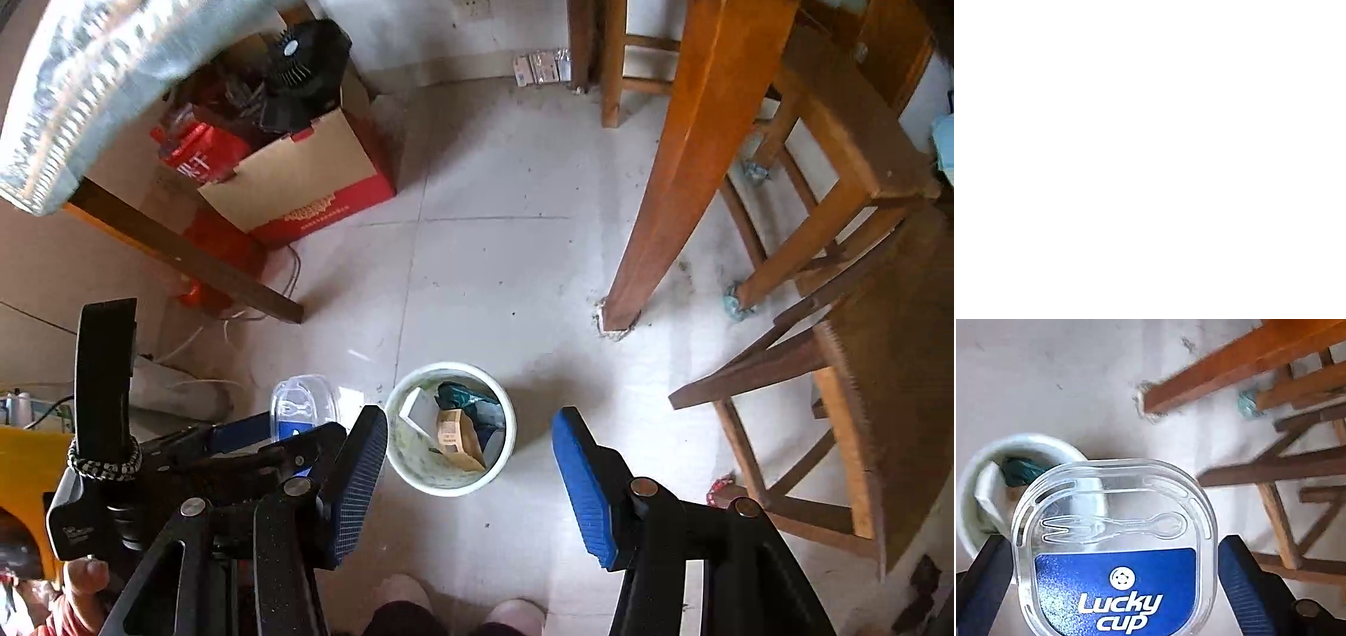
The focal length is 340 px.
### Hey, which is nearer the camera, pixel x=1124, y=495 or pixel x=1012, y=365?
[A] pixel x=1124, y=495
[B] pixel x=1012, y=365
A

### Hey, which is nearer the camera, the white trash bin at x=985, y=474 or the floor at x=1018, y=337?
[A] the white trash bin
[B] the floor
A

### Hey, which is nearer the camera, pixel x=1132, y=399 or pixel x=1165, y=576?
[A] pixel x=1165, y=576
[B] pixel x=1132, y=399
A

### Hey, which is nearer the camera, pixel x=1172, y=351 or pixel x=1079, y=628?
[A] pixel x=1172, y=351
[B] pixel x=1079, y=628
B

